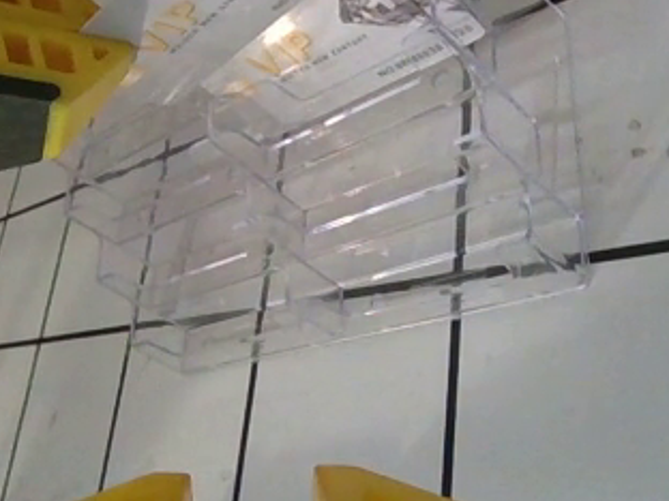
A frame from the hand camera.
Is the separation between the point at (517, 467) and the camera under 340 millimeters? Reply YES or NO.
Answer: YES.
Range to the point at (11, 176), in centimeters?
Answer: From the viewpoint of this photo, the point at (11, 176) is 61.6 centimeters away.
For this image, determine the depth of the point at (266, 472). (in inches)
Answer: The point at (266, 472) is at a depth of 13.1 inches.
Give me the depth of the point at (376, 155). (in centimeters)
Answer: The z-distance from the camera to the point at (376, 155) is 34.6 centimeters.
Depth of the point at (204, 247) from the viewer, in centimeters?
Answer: The depth of the point at (204, 247) is 40.8 centimeters.
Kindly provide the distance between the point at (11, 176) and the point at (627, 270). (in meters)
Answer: The actual distance between the point at (11, 176) and the point at (627, 270) is close to 0.490 meters.
